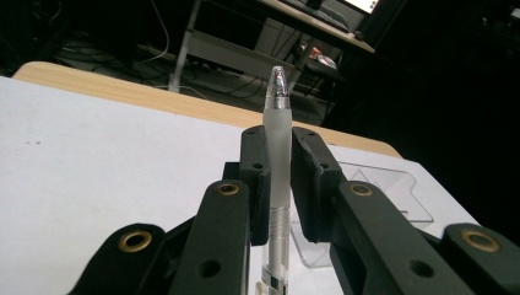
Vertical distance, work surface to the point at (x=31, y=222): 0.0 centimetres.
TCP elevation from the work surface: 16.3 centimetres.
